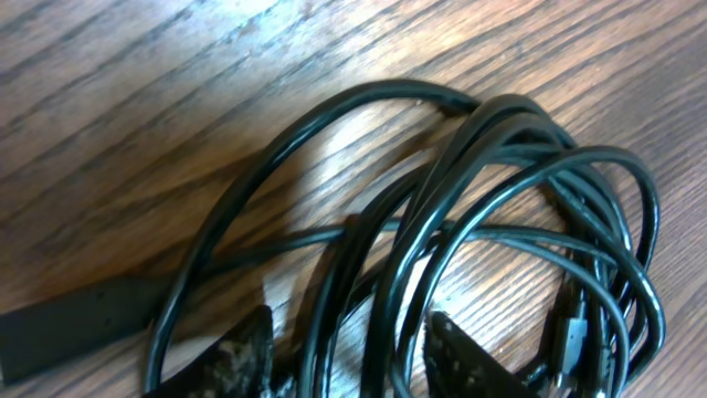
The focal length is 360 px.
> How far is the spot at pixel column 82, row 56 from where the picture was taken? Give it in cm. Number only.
7
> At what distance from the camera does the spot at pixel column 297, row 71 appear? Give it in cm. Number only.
9
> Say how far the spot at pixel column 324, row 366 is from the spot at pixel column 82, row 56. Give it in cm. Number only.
9
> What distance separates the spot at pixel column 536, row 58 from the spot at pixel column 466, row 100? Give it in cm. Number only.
3
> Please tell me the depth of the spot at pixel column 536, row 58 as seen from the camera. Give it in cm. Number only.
11
